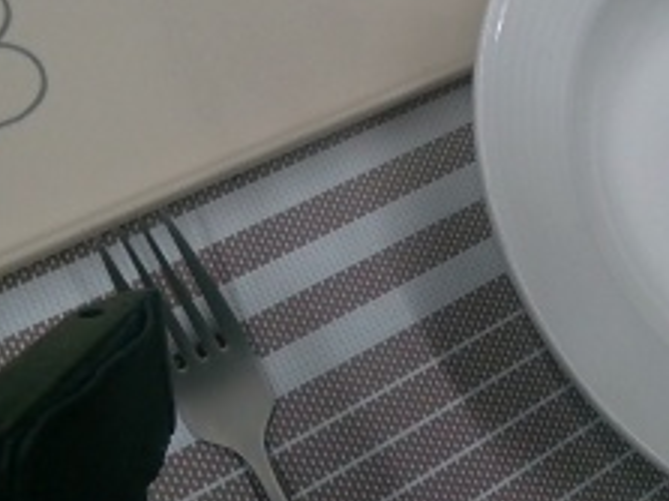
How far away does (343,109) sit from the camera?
0.622 ft

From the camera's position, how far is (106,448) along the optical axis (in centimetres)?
7.6

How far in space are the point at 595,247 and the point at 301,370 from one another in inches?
3.32

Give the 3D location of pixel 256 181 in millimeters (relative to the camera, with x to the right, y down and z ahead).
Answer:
(-21, -19, 188)

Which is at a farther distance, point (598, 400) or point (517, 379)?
point (517, 379)

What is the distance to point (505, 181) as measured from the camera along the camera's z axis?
0.158 metres

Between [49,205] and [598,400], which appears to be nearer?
[598,400]

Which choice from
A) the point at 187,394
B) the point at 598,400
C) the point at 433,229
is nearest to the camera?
the point at 598,400

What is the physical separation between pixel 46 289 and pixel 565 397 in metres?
0.144

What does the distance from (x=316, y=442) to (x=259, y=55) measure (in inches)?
4.36

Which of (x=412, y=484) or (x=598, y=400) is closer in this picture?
(x=598, y=400)

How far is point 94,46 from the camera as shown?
0.625ft

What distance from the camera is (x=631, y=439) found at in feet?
0.472

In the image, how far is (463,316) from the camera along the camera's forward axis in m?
0.184

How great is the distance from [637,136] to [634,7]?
1.51 inches

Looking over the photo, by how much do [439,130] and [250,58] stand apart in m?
0.059

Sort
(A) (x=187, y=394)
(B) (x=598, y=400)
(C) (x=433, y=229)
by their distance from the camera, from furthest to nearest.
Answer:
(C) (x=433, y=229), (A) (x=187, y=394), (B) (x=598, y=400)

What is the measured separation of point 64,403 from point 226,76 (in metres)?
0.139

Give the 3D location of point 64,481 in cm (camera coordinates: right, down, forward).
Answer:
(-2.7, 2.4, 6.8)

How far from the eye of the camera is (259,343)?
0.177 meters

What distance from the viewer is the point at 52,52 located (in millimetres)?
189

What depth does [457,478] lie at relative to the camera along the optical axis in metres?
0.172

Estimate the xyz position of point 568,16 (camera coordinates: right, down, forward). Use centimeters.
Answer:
(6.4, -6.4, 17.6)
